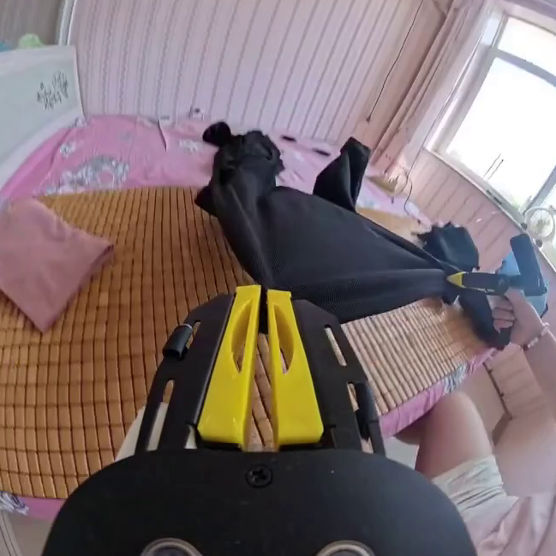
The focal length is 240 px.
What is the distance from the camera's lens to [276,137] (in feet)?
5.106

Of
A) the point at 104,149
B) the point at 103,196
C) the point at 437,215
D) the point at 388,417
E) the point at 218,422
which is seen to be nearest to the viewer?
the point at 218,422

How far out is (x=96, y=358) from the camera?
13.21 inches

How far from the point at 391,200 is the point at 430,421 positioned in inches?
51.08

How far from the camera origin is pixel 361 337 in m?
0.565

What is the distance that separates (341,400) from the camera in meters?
0.068

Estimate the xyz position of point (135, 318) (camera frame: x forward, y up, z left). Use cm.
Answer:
(41.4, -7.6, 27.4)

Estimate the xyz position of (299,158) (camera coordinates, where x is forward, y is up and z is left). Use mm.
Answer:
(1351, 711, -131)

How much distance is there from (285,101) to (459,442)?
2115 millimetres

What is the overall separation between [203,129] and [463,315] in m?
1.663

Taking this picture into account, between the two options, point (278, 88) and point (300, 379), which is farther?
point (278, 88)

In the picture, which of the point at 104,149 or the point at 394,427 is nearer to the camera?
the point at 394,427

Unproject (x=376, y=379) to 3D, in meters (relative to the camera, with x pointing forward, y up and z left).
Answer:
(0.494, -0.228, -0.225)

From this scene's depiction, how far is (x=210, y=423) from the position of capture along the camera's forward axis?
0.060m

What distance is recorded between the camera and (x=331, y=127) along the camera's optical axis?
185.5 centimetres

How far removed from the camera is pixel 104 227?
21.43 inches

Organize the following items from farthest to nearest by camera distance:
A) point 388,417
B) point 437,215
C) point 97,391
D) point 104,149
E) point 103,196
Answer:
point 437,215
point 104,149
point 103,196
point 388,417
point 97,391

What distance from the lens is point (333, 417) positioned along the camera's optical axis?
0.207 ft

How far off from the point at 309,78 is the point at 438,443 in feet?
7.048

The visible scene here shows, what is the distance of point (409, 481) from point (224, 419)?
0.175 ft

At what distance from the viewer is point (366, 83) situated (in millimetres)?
1560

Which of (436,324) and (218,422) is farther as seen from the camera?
(436,324)

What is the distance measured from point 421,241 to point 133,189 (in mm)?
1060
